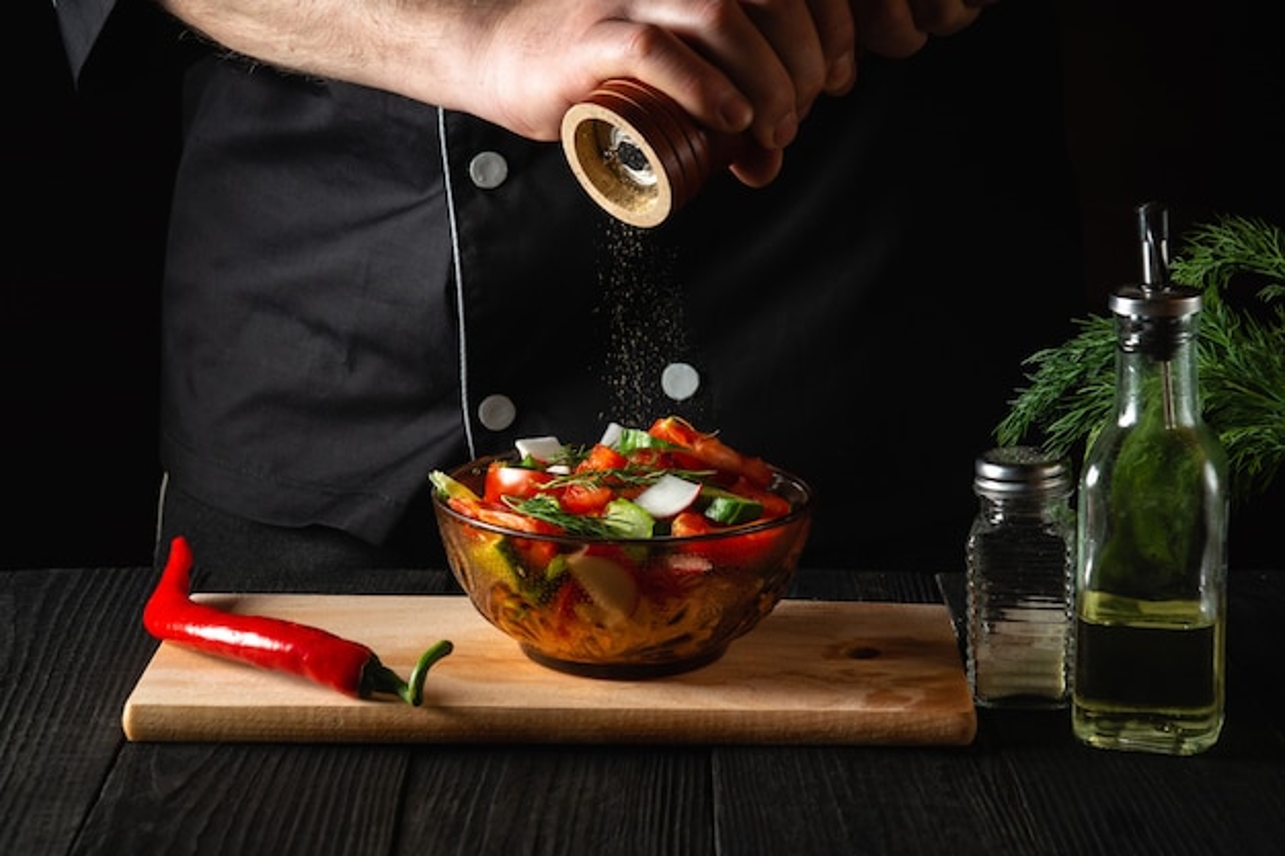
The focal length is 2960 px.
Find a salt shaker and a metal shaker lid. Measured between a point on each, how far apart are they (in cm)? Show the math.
Salt shaker: at (1021, 579), depth ~ 123.7 cm
Metal shaker lid: at (1021, 473), depth ~ 121.7 cm
Gap across the image ~ 4.5 cm
Depth gap = 123.7 - 121.7 = 2.0 cm
Total distance = sqrt(gap across the image**2 + depth gap**2) = sqrt(4.5**2 + 2.0**2) = 4.9 cm
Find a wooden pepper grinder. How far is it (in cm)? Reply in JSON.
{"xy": [641, 150], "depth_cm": 126.0}
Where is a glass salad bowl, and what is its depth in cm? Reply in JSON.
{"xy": [622, 563], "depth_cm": 121.1}
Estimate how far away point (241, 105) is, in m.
1.658
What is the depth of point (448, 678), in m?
1.256
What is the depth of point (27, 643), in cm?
132.3
